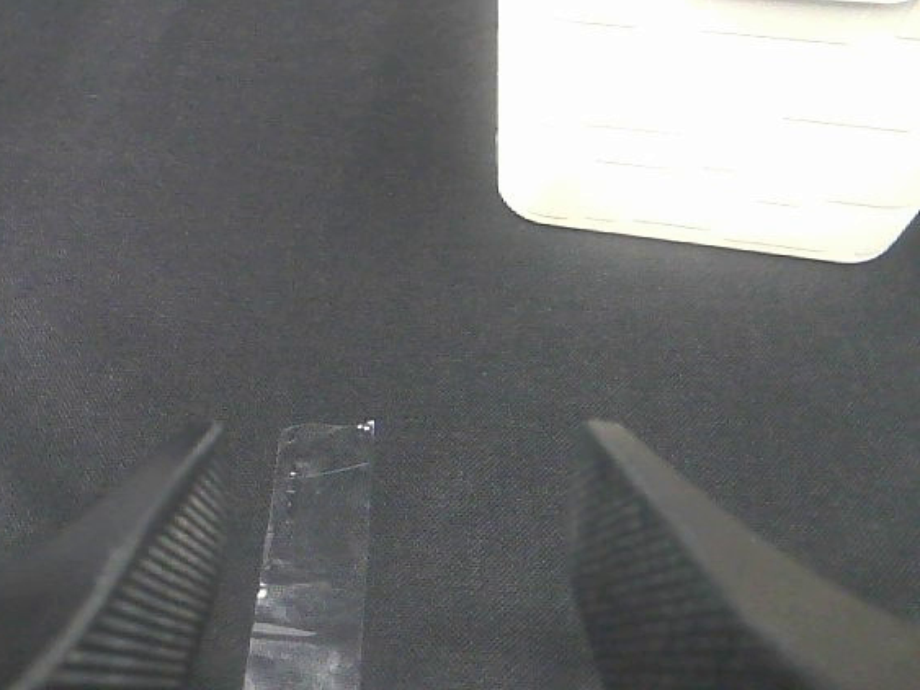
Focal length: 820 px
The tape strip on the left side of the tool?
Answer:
Yes
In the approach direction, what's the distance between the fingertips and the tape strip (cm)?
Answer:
Close to 19cm.
